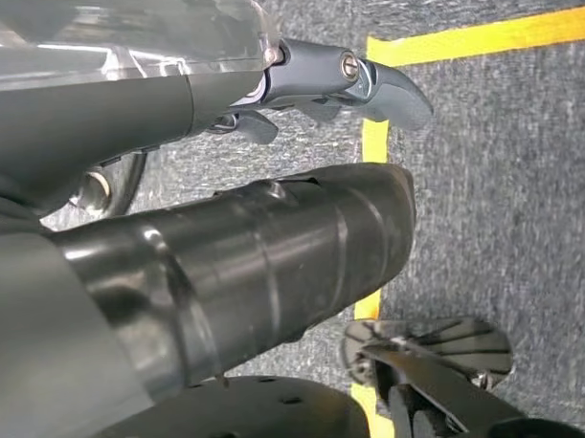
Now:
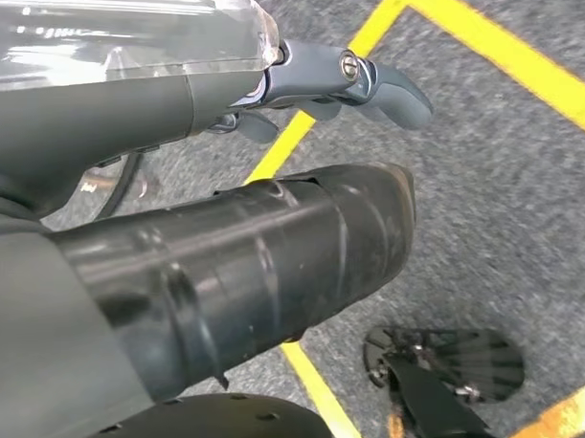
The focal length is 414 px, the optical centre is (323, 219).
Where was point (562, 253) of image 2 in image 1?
[539, 246]
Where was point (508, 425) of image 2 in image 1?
hidden
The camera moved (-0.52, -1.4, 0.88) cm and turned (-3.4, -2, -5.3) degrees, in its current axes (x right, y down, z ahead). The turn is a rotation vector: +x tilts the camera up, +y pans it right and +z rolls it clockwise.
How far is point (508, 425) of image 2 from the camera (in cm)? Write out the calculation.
Same point in image 1: hidden, so can't triangulate
Estimated depth: about 56.6 cm
